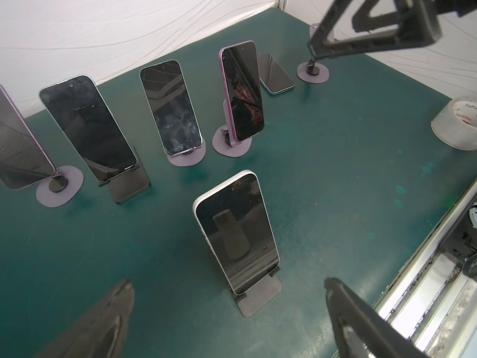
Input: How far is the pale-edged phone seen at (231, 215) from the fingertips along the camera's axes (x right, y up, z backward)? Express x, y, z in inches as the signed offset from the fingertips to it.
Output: [0.1, 0.5, -4.5]
